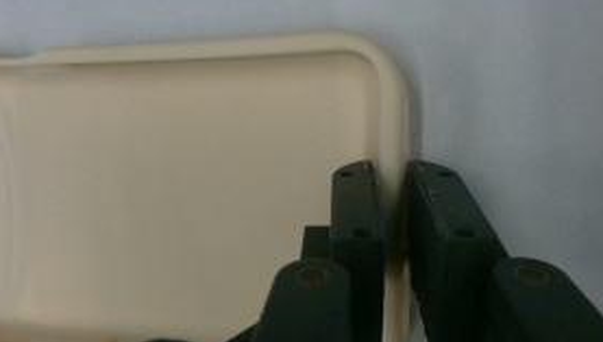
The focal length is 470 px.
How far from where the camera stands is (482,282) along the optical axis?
0.224 feet

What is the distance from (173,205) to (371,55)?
2.70 inches

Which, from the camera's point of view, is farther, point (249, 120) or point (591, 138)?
point (249, 120)

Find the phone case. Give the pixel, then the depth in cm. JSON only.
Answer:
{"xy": [164, 223], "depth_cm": 13.7}

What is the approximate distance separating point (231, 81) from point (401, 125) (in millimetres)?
47

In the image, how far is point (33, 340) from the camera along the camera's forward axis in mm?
154

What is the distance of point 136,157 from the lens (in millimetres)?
138

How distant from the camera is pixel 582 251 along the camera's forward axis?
0.332ft

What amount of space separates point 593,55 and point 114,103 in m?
0.12

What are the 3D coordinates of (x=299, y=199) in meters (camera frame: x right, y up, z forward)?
(0.000, -0.007, 0.116)

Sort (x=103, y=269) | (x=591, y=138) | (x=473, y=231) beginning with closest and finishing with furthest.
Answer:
(x=473, y=231)
(x=591, y=138)
(x=103, y=269)

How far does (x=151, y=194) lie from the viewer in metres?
0.14

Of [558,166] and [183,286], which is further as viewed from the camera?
[183,286]

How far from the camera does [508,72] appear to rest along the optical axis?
0.10m

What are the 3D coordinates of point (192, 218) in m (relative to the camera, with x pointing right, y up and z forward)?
(-0.029, -0.013, 0.134)

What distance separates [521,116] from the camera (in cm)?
10.3

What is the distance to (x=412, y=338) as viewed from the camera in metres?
0.12

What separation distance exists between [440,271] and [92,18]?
0.12 m
